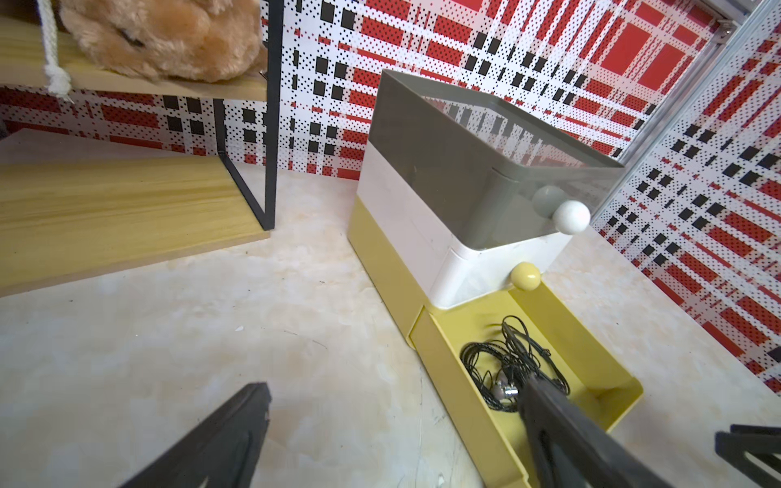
the tan plush toy at (x=193, y=39) offset from the gripper tips along pointing direction: 156 mm
TCP line-up move for the white knob at (x=570, y=216): 149 mm right, then 1 mm up
the tan plush toy at (x=193, y=39) sideways correction: 133 mm left
axial distance tip to the white knob at (x=570, y=216): 154 mm
fingers-to-tan plush toy at (x=193, y=39) vertical offset, tool frame: 118 mm up
